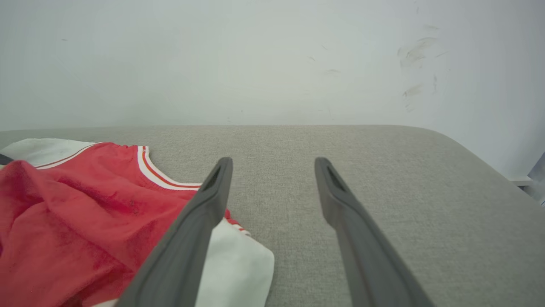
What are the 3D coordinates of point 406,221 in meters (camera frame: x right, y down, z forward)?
(0.135, 0.070, 0.204)

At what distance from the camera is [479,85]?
1.644ft

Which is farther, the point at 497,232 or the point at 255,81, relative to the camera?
the point at 255,81

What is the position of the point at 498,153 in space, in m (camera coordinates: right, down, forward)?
(0.700, 0.008, 0.607)

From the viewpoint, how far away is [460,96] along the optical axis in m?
0.518

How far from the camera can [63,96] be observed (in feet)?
1.776

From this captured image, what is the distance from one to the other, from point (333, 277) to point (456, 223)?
147 millimetres

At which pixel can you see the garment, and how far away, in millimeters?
(64,213), 152 millimeters

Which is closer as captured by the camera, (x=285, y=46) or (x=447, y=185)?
(x=447, y=185)

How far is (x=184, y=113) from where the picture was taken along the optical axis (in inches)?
22.08

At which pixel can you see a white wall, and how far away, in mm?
(255, 64), 492 mm

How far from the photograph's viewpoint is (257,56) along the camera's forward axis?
484 millimetres

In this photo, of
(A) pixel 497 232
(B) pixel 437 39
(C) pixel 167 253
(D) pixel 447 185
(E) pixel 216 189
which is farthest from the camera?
(B) pixel 437 39

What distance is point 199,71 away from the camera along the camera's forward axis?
0.503 metres

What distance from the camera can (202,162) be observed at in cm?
28.2

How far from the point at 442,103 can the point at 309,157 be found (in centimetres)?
47.9

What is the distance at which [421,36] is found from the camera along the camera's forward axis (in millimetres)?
452

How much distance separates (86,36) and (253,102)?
16.63 inches

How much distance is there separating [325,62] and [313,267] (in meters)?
0.451
